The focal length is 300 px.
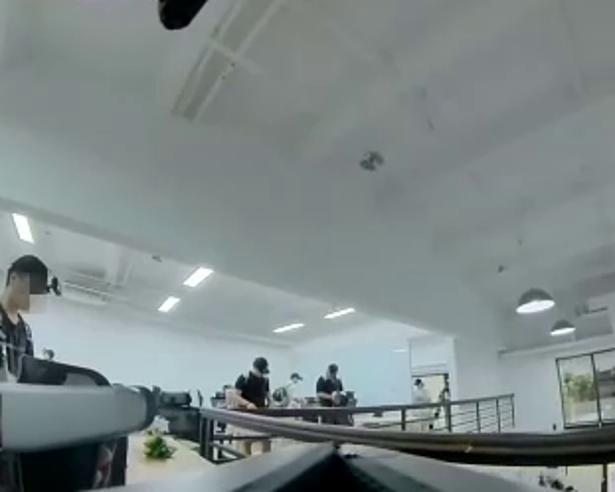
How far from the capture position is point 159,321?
6.007m

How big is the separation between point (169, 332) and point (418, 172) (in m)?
5.709

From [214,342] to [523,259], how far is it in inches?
253.36

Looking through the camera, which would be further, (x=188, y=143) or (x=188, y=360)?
(x=188, y=360)

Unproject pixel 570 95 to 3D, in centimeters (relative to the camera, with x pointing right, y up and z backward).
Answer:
(245.9, 157.2, -217.7)

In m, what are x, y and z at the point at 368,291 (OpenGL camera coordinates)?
(0.748, -0.548, -3.556)

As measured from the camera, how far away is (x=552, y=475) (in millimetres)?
4395

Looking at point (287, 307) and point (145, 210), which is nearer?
point (145, 210)

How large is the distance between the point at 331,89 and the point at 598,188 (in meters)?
3.687

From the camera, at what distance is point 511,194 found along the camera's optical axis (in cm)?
347.3

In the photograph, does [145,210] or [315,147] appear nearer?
[145,210]

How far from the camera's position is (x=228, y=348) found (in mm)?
6168

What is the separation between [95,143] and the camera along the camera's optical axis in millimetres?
2166

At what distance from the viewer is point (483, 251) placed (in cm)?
461.2

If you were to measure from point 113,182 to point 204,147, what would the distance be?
889mm

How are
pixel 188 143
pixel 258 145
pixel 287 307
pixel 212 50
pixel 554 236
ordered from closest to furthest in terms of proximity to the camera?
pixel 212 50
pixel 188 143
pixel 258 145
pixel 554 236
pixel 287 307

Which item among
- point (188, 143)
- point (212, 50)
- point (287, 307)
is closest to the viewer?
point (212, 50)

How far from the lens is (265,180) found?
10.044 ft

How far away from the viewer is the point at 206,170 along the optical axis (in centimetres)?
270.0

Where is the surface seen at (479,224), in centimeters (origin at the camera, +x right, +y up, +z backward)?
(255.1, 39.0, -407.7)

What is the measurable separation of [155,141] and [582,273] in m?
7.404

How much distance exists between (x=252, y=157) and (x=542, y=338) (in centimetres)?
655.8

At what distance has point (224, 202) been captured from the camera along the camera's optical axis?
273.7 cm
